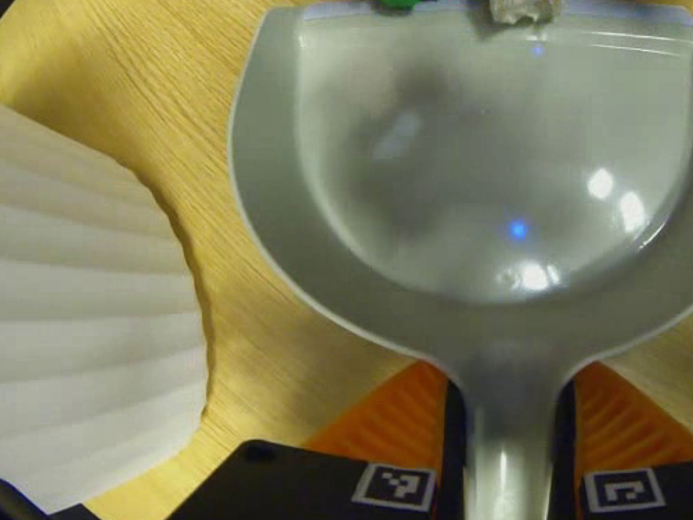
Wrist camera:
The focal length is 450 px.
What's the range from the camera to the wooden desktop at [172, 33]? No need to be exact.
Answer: about 0.27 metres
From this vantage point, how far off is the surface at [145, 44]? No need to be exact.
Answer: about 0.28 metres
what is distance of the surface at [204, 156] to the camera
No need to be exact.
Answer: about 0.26 metres
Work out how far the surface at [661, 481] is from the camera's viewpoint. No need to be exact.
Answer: about 0.06 metres
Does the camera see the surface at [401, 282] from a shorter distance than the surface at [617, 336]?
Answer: no
